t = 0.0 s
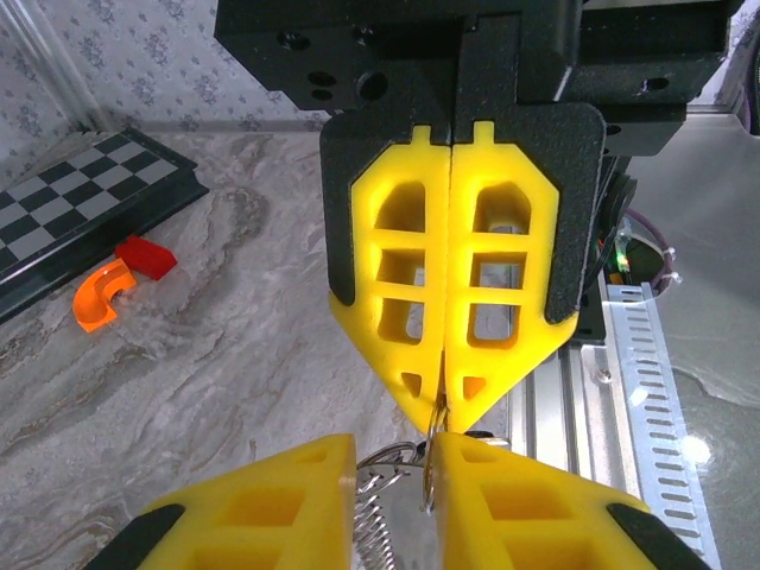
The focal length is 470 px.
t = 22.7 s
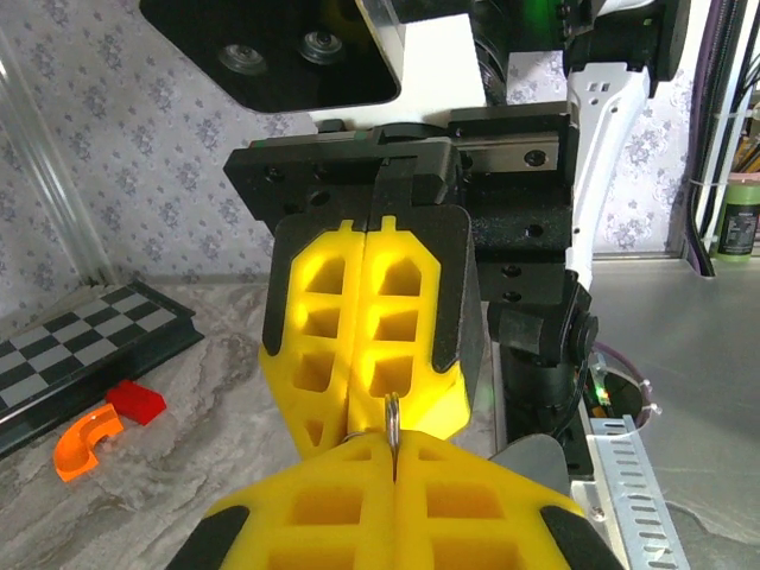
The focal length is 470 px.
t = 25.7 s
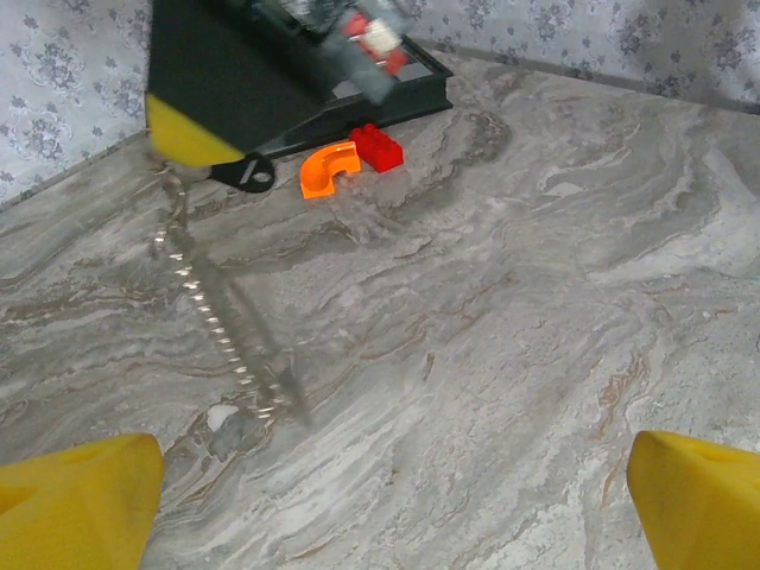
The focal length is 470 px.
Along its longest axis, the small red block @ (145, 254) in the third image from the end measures 68 mm.
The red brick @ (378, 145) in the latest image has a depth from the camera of 496 mm.
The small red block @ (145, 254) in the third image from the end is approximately 35 mm in width.
